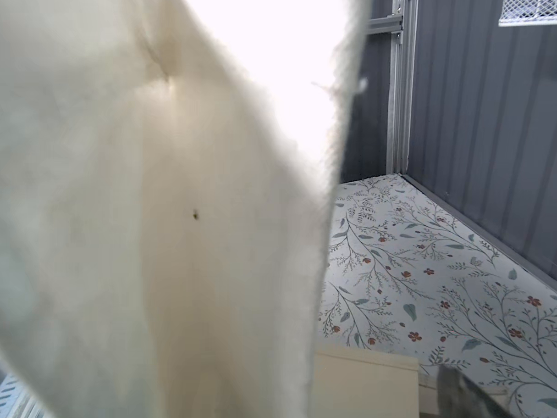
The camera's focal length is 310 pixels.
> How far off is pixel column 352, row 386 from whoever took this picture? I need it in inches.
Its depth is about 12.2 in.
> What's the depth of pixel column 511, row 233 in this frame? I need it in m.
Roughly 0.568 m.
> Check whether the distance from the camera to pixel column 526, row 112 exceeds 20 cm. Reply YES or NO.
YES
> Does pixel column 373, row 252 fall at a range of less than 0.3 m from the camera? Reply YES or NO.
NO
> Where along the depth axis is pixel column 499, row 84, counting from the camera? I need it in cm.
Roughly 54.2 cm from the viewpoint.
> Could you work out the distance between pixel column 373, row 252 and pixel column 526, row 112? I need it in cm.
approx 33.8 cm
